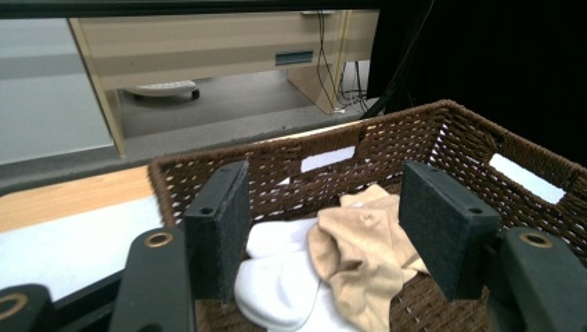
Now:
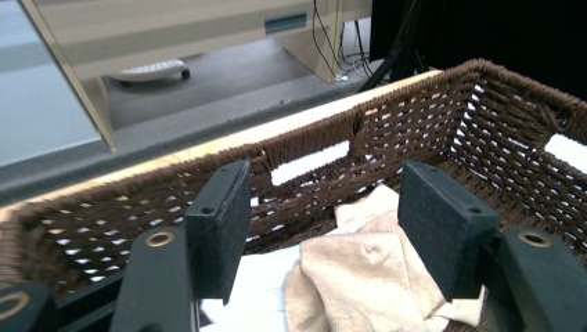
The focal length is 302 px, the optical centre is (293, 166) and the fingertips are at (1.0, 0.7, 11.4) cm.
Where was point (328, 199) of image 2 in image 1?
[336, 189]
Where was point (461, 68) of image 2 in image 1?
[435, 104]
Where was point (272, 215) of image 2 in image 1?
[297, 193]
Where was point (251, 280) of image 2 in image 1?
[280, 235]
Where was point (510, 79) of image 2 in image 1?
[467, 114]
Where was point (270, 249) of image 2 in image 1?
[292, 220]
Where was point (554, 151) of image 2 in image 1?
[494, 165]
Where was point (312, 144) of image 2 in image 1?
[330, 144]
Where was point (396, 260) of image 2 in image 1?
[383, 226]
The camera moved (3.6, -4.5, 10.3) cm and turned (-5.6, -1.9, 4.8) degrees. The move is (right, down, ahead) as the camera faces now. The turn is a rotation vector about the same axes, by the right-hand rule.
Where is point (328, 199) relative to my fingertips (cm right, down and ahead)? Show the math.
In image 1: (336, 189)
Lens distortion: small
Corrected for the turn = (336, 189) rotated by (5.6, 1.9, -4.8) degrees = (347, 155)
Shift in y = 155 - 199 = -44 px
Pixels from centre = 155 - 166 = -11 px
Depth = (focal length · move down - pixels from centre · move ahead) / shift = (302 · (-4.5) - (-11) · 10.3) / (-44) = (-1359 - (-113.3)) / (-44) = -1245.7 / (-44) = 28.3 cm
Right of the camera = (x - centre x) · depth / focal length = (328 - 293) · 28.3 / 302 = 3.3 cm
Down from the camera = (y - centre y) · depth / focal length = (199 - 166) · 28.3 / 302 = 3.1 cm
From the fingertips = (right, down, depth) - fingertips = (3.3, 3.1, 28.3) - (1.0, 0.7, 11.4) = (2.3, 2.4, 16.9) cm
Would the fingertips close on that exact spot? no
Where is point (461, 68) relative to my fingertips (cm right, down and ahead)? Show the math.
In image 1: (435, 104)
Lens distortion: small
Corrected for the turn = (435, 104) rotated by (5.6, 1.9, -4.8) degrees = (444, 58)
Shift in x = 444 - 461 = -17 px
Pixels from centre = 444 - 293 = 151 px
Depth = (focal length · move right - pixels from centre · move ahead) / shift = (302 · 3.6 - 151 · 10.3) / (-17) = (1087.2 - 1555.3) / (-17) = -468.1 / (-17) = 27.5 cm
Right of the camera ≈ 15.4 cm
Down from the camera ≈ -9.0 cm
From the fingertips = (right, down, depth) - fingertips = (15.4, -9.0, 27.5) - (1.0, 0.7, 11.4) = (14.4, -9.7, 16.1) cm
Would the fingertips close on that exact spot? no
